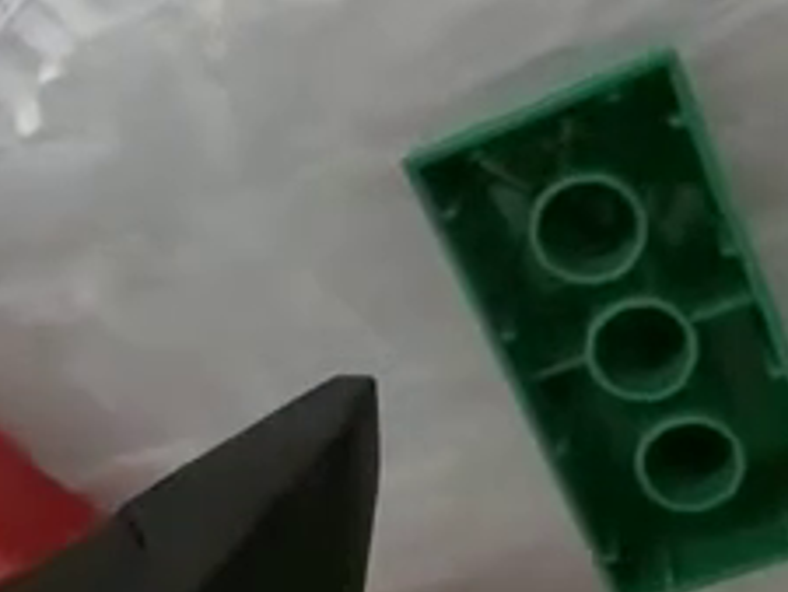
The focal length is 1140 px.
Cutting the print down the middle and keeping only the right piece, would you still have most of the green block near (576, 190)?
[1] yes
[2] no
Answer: [1] yes
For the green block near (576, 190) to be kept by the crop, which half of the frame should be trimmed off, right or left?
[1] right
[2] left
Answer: [2] left
